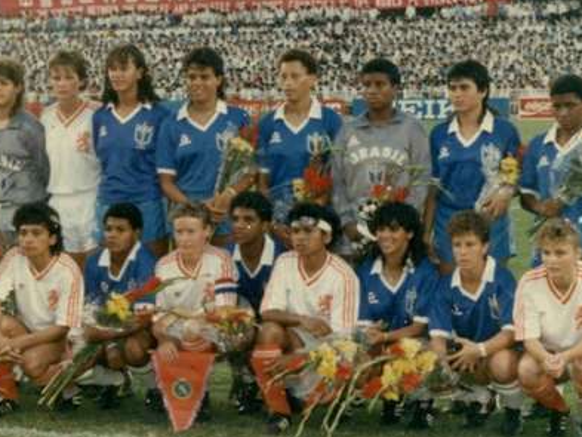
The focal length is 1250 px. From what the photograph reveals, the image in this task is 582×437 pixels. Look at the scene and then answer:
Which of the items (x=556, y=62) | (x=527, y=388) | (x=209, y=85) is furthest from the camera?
(x=556, y=62)

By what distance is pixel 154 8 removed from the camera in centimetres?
4636

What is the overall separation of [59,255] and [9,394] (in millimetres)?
771

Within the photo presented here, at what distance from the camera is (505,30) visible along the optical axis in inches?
1742

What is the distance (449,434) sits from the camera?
6.00m

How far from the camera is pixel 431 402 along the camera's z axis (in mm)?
6106

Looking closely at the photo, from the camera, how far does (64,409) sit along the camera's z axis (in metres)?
6.42

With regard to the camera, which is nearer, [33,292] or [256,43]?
[33,292]

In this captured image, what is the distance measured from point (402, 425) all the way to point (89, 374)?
1.64 metres

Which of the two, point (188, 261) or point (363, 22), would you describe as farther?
point (363, 22)

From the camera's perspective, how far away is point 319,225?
6.22m

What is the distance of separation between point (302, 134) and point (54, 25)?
41002 mm

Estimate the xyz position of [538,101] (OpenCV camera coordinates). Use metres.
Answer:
(6.63, -3.14, 33.96)

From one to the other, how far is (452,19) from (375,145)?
3897 cm

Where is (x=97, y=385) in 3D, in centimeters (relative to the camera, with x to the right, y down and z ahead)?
(-103, 89, 662)

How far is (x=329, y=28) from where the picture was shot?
4543cm

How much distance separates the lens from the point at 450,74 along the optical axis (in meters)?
6.78

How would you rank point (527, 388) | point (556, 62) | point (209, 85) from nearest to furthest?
point (527, 388), point (209, 85), point (556, 62)

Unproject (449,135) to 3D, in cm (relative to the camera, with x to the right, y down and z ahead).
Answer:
(85, -45, 681)

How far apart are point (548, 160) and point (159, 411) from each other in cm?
241

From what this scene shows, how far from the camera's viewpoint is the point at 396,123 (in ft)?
22.2

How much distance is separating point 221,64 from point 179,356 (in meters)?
1.72
